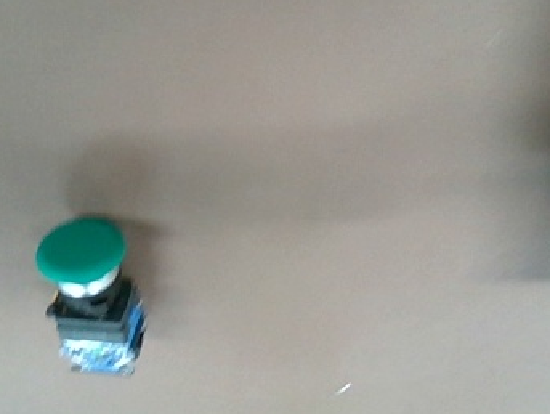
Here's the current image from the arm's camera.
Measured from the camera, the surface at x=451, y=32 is 0.221 m away.
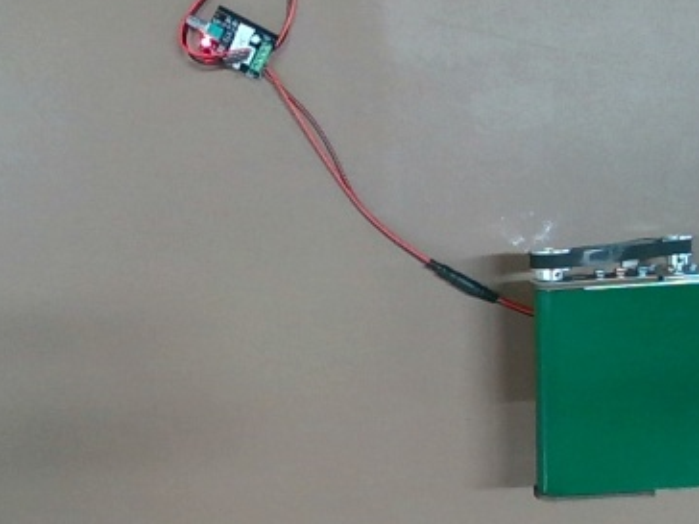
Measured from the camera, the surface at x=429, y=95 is 0.567 m away.
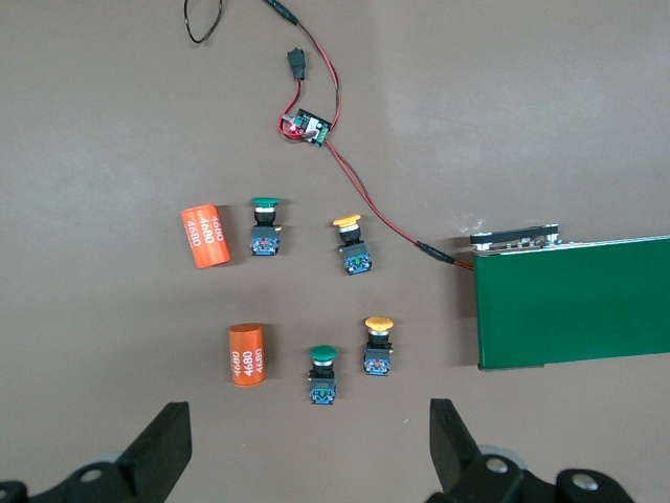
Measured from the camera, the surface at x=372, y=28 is 0.540 m away.
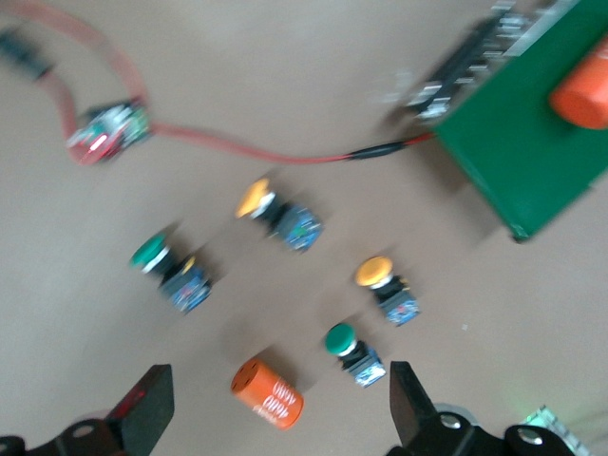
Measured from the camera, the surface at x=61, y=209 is 0.352 m away.
